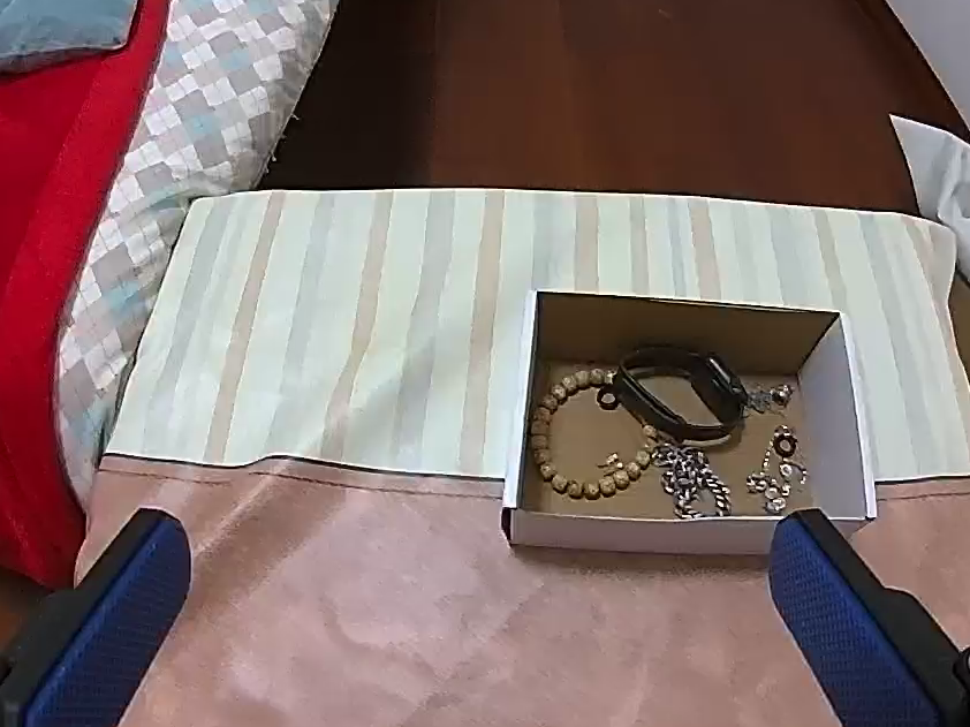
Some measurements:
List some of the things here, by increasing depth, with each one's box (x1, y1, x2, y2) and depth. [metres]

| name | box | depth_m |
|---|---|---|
| silver charm jewelry | [747, 424, 808, 517] | 0.375 |
| wooden bead bracelet | [529, 369, 651, 500] | 0.378 |
| silver charm jewelry | [650, 439, 732, 518] | 0.378 |
| black wristband | [611, 346, 748, 442] | 0.385 |
| white cardboard box | [503, 290, 877, 555] | 0.397 |

